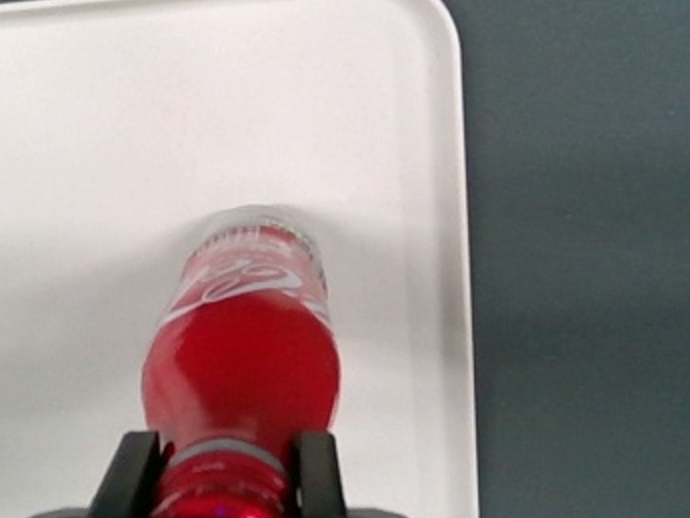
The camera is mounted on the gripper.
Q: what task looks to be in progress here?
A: The gripper is picking up or placing a bottle on a tray.
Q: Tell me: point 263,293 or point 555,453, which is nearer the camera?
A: Point 263,293
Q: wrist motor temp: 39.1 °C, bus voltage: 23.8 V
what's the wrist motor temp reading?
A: 39.1 °C
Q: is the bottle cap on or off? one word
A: On
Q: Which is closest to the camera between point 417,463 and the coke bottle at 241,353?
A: The coke bottle at 241,353
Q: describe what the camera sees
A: A red bottle with white script lettering is between two black gripper fingers over a white tray on a dark surface.
